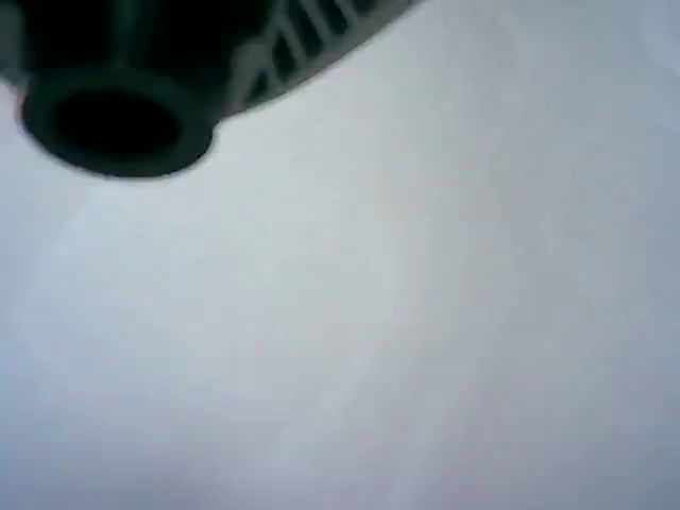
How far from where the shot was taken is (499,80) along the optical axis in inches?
6.87

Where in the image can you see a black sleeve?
[115, 121]

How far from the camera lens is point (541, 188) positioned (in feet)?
0.623
